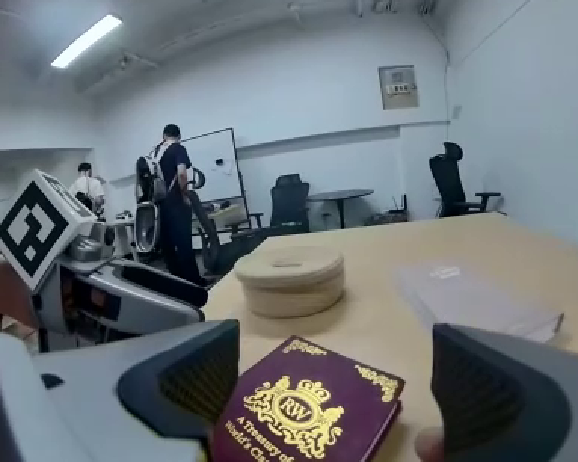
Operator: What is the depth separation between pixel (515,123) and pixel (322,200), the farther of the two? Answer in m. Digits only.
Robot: 1.2
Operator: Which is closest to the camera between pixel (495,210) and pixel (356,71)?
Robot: pixel (495,210)
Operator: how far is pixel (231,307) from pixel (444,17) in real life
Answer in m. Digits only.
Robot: 3.5
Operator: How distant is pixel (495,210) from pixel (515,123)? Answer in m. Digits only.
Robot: 0.9
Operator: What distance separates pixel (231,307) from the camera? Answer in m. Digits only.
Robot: 0.5
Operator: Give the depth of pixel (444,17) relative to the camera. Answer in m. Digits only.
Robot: 1.6
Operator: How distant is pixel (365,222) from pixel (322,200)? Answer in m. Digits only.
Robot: 0.8
